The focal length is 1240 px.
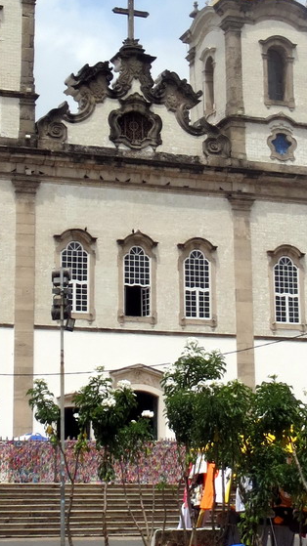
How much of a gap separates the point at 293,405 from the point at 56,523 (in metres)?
15.3

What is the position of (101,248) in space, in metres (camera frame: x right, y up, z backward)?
(-1.55, 0.73, -36.86)

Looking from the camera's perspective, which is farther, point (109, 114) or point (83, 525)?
point (109, 114)

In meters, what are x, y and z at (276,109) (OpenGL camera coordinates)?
(4.02, 5.33, -40.28)

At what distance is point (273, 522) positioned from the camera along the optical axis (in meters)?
19.2

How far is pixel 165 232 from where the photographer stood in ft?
124

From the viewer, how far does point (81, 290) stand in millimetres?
36562

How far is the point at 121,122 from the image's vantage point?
126ft

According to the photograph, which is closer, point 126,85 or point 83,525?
point 83,525

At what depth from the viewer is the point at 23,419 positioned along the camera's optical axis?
113ft

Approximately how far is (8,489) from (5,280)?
288 inches

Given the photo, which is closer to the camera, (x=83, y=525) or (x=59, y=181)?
(x=83, y=525)

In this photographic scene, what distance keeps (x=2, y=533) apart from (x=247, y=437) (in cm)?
1381

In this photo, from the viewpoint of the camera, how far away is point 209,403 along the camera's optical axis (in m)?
14.0

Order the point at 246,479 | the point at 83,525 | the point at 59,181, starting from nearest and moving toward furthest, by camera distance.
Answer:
the point at 246,479 → the point at 83,525 → the point at 59,181

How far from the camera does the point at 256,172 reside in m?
38.9

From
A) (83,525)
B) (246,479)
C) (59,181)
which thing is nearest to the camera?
(246,479)

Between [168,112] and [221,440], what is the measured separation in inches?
1014

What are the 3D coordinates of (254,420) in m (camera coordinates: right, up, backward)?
(1.14, -1.65, -14.14)

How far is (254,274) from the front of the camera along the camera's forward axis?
38.4m

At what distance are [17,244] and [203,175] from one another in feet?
21.6

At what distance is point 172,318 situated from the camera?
122 ft

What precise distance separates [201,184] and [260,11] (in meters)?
6.59
